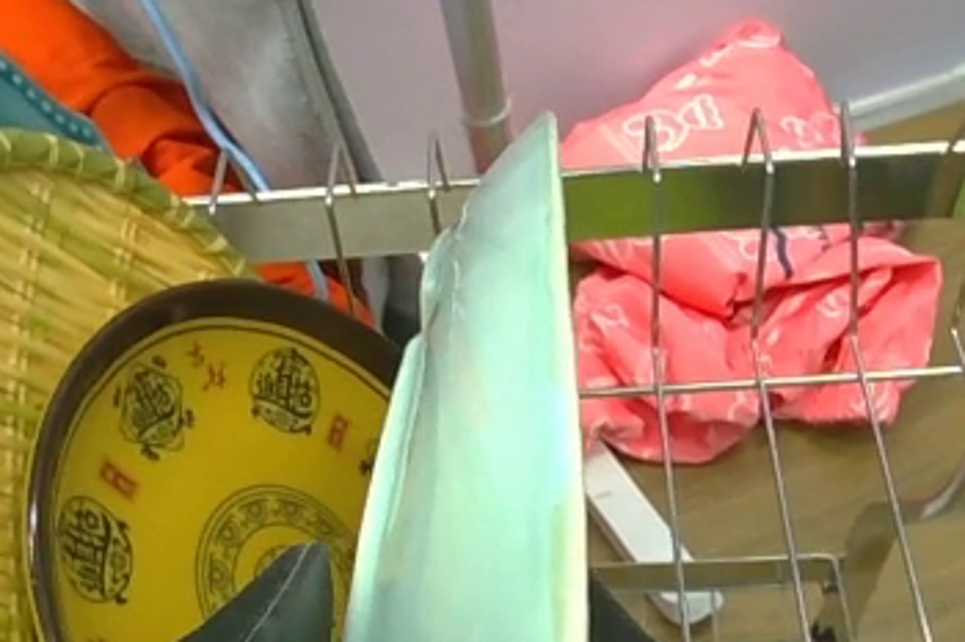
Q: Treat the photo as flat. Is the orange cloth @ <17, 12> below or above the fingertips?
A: Above.
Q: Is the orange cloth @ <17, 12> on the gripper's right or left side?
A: Left.
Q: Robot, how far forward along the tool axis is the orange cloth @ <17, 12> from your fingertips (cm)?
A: About 33.3 cm.
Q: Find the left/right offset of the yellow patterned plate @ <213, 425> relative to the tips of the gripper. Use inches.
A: Left: 2.3 in.
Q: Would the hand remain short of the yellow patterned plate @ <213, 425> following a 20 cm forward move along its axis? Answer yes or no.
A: No.
